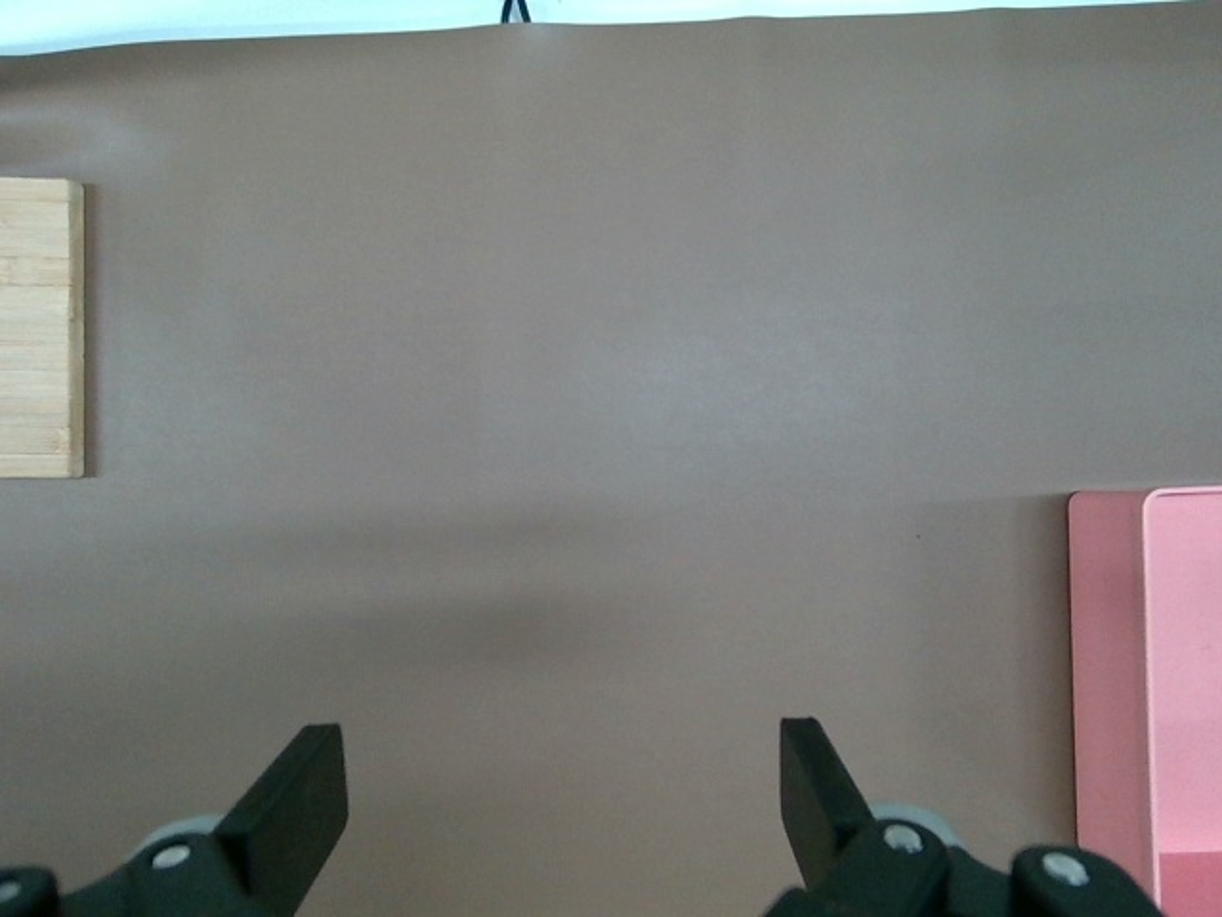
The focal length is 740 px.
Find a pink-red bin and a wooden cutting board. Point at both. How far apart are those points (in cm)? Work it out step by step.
Pink-red bin: at (1146, 671), depth ≈ 49.9 cm
Wooden cutting board: at (39, 325), depth ≈ 58.6 cm
Gap across the image ≈ 86.2 cm
Depth gap = 58.6 - 49.9 = 8.7 cm
Total distance = √(gap across the image² + depth gap²) = √(86.2² + 8.7²) = 86.6 cm
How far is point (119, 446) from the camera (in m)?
0.602
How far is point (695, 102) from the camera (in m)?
0.595
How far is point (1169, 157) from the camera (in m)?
0.591
